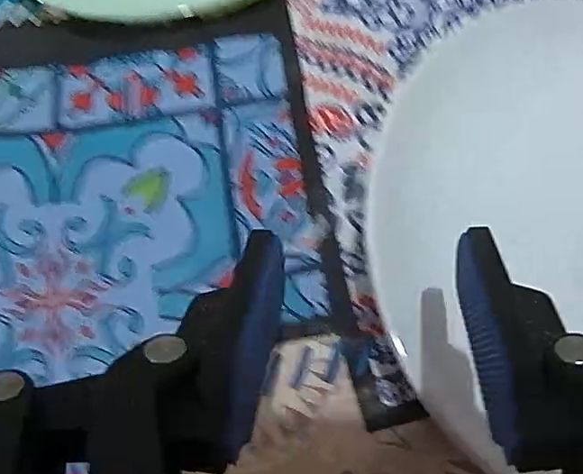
Operator: Quick one: depth of the surface at (318, 145) (cm)?
Robot: 18.3 centimeters
Operator: What's the z-distance of the surface at (302, 48) from the camera (cm)?
Robot: 19.9 centimeters
Operator: Order the surface at (6, 378) and the surface at (356, 103) by distance to the camera: which is closest?
Robot: The surface at (6, 378)
Operator: How far back from the lens is the surface at (228, 121) (cm)?
Robot: 19.2 centimeters
Operator: What distance separates the surface at (462, 398) from the camera (cm)?
Robot: 13.1 centimeters
Operator: i need the depth for the surface at (342, 188)
Answer in cm.
Robot: 17.8 centimeters
Operator: For the log: distance between the surface at (6, 378) and the surface at (302, 48) (cm)?
Robot: 16.1 centimeters
